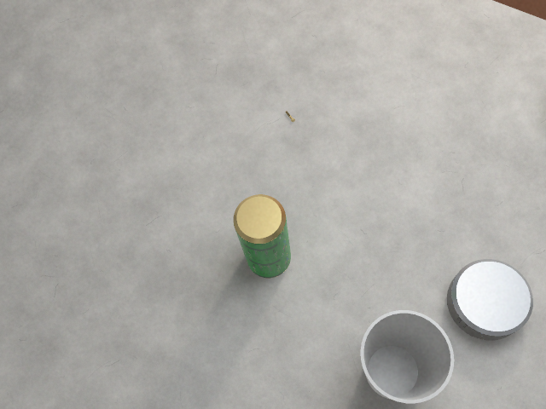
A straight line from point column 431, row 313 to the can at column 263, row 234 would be 23 centimeters long.
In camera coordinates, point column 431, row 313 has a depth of 68 centimeters.
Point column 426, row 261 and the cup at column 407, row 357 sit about 12 centimeters from each other.
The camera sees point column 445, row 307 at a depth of 68 centimeters.
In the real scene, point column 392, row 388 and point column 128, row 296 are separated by 32 centimeters, point to point.
